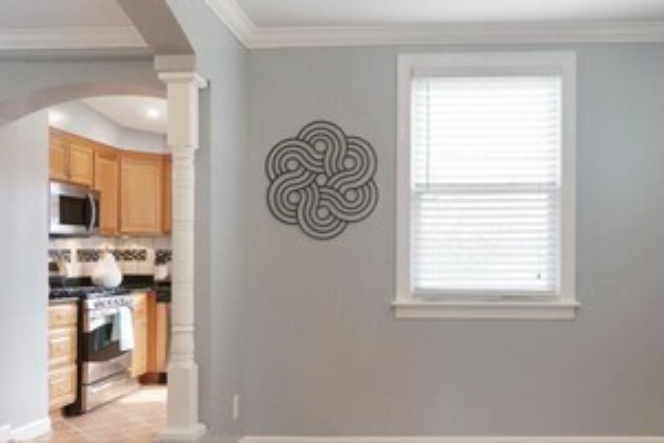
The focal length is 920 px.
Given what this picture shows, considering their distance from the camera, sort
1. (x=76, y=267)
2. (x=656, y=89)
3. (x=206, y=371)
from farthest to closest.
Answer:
(x=76, y=267)
(x=656, y=89)
(x=206, y=371)

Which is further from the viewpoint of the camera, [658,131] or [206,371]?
[658,131]

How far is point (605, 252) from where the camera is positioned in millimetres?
5385

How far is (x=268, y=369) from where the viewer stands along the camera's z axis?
5418 mm

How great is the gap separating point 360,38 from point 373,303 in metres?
1.54

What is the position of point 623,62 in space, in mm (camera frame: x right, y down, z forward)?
(1665, -916, 5365)

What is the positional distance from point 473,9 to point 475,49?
0.47 metres

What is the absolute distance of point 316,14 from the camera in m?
4.99

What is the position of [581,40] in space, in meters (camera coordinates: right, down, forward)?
(1.43, -1.04, 5.35)

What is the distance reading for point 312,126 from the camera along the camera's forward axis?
5.39 meters

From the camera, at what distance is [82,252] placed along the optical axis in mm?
8270

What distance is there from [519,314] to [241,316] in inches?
62.3

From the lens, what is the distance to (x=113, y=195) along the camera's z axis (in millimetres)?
8273

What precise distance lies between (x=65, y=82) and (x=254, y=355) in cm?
195

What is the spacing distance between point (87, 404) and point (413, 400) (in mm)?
2679

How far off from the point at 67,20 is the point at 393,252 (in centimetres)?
228

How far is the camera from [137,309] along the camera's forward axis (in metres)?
8.04

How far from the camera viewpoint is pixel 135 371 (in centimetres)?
792

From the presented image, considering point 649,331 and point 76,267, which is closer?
point 649,331

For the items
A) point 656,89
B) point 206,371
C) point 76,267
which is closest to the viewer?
point 206,371

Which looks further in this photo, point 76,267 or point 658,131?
point 76,267

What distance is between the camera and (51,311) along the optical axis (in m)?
6.45

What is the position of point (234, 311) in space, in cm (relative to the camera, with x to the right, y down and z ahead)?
(-53, 49, 508)
